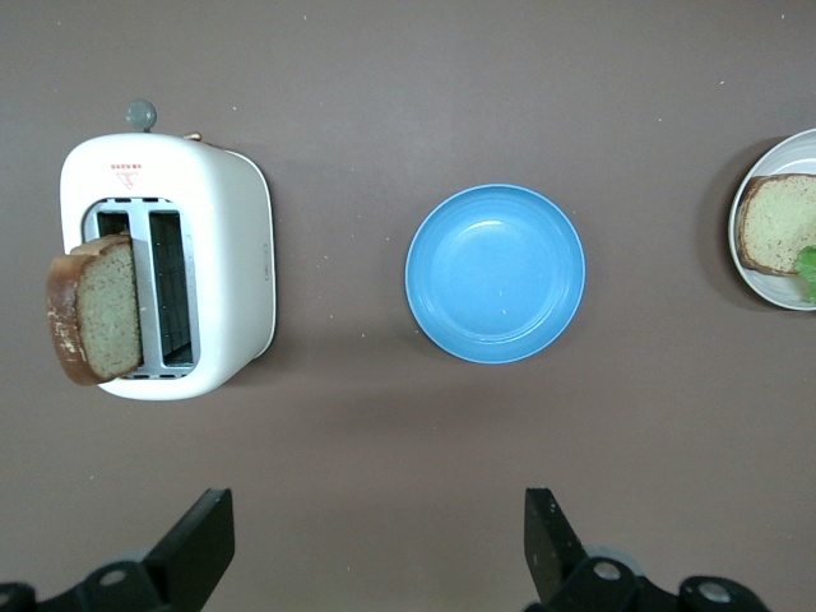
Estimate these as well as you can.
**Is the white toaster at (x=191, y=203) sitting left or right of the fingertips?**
The answer is left.

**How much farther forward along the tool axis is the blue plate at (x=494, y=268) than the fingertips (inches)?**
About 15.8 in, forward only.

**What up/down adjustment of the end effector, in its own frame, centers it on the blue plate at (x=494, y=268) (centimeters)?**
The gripper's vertical error to the blue plate at (x=494, y=268), expressed in its own frame, is 7.6 cm up.

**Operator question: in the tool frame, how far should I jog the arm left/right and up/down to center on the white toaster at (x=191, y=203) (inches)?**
To line the gripper up with the white toaster at (x=191, y=203) in its own frame, it should move 6.5 in to the left and 5.0 in up.

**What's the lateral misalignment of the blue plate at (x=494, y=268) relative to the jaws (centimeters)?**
Roughly 10.2 cm to the right for the blue plate at (x=494, y=268).

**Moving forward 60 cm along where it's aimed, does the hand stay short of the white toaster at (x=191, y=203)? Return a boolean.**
False

